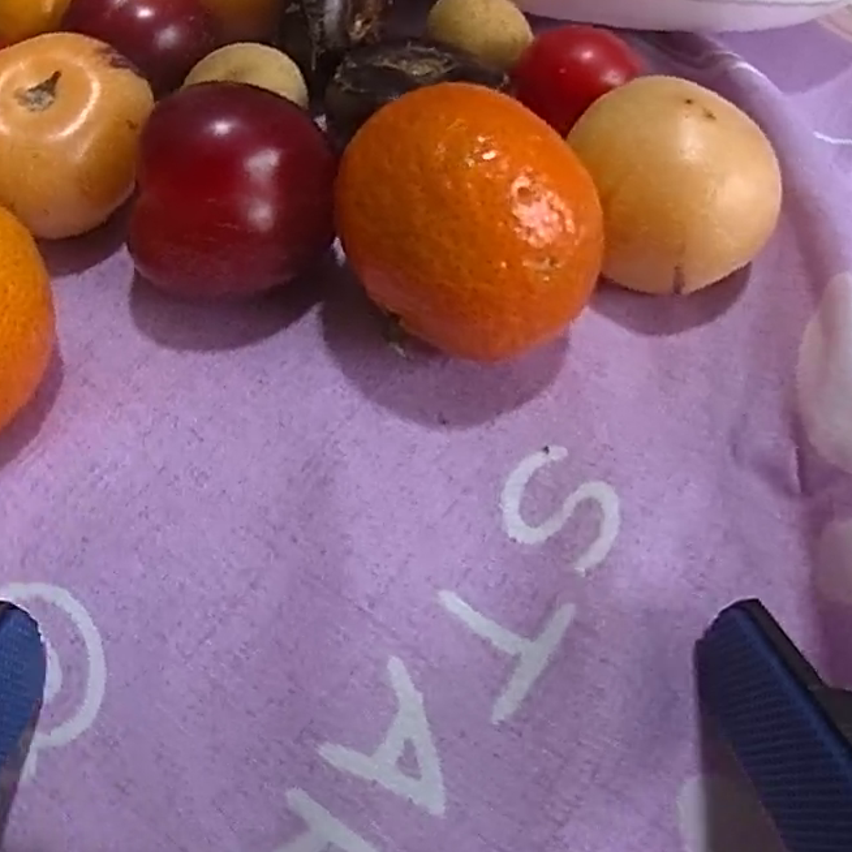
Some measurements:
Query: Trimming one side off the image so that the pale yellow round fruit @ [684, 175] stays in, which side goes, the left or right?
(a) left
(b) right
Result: (a) left
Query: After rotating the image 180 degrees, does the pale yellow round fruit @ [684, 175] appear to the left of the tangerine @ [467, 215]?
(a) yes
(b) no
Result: (a) yes
